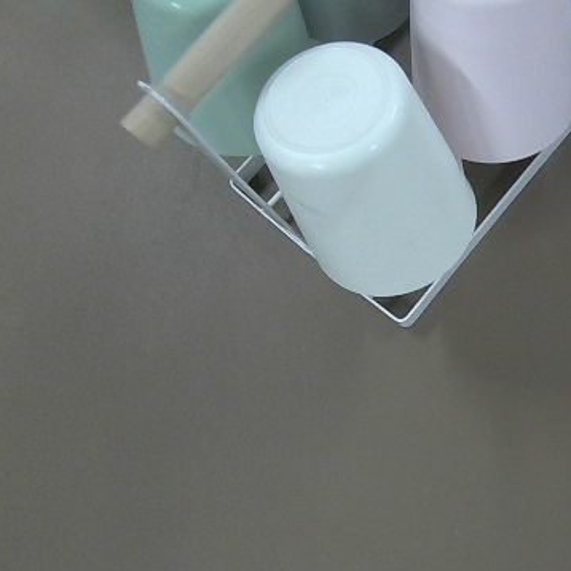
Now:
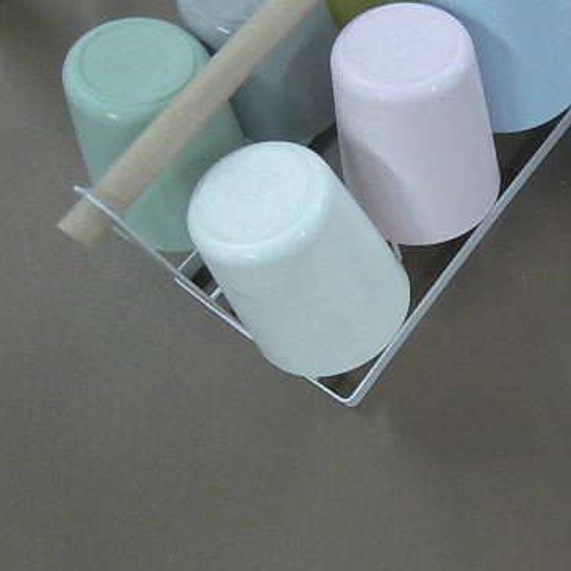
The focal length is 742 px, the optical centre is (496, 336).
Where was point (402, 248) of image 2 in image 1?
[467, 163]
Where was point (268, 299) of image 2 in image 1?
[334, 213]
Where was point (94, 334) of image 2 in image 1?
[149, 236]
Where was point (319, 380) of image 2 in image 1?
[376, 298]
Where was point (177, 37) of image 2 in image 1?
out of view
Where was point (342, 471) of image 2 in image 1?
[393, 390]
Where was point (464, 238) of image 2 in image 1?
[534, 157]
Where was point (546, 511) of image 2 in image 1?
out of view
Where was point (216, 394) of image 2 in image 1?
[269, 305]
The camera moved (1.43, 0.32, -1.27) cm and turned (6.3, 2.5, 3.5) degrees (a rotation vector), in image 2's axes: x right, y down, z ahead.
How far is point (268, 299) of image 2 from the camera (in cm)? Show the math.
In image 1: (334, 213)
Lens distortion: small
With the camera's turn undone = (334, 213) rotated by (-6.3, -2.5, -3.5) degrees = (297, 306)
Disparity in x = 297 − 268 = 29 px
Pixels from centre = 297 − 496 = -199 px
Depth = (focal length × move right − pixels from centre × move ahead) / disparity = (742 × 1.43 − (-199) × (-1.27)) / 29 = (1061.06 − 252.73) / 29 = 808.33 / 29 = 27.9 cm
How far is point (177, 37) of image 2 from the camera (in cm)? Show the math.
In image 1: out of view, so can't triangulate
Depth by eye ≈ 30.2 cm
